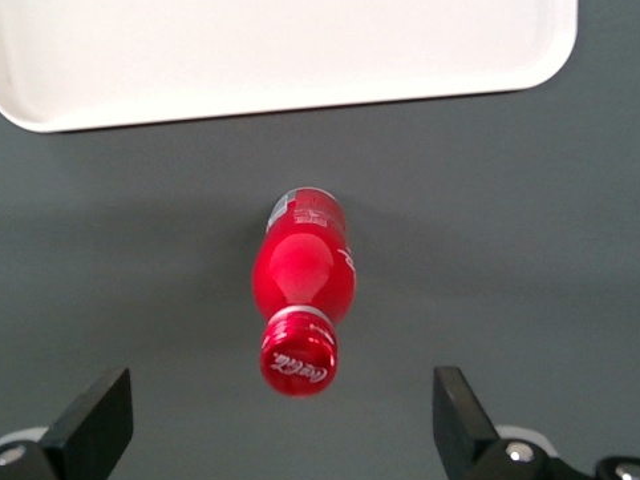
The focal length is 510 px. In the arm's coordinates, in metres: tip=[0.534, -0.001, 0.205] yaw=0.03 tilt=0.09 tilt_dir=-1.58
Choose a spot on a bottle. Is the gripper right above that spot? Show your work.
Bottle: at (304, 273)
Going straight down, the gripper lands at: (281, 338)
Error right in the picture ≈ 0.008 m
Error up in the picture ≈ 0.006 m
Picture right, in the arm's axes = (cos(yaw), sin(yaw)) = (cos(0.03), sin(0.03)) = (1.000, 0.030)
Picture up, in the arm's axes = (-sin(yaw), cos(yaw)) = (-0.030, 1.000)
Move = error right * picture right + error up * picture up = 0.008 * (1.000, 0.030) + 0.006 * (-0.030, 1.000) = (0.008, 0.006) m
New position = tip + move = (0.534, -0.001) + (0.008, 0.006) = (0.542, 0.005) m
Distance to move = sqrt(0.008^2 + 0.006^2) = 0.010 m
Lined up (within 0.02 m)? 0.010 < 0.02, so yes
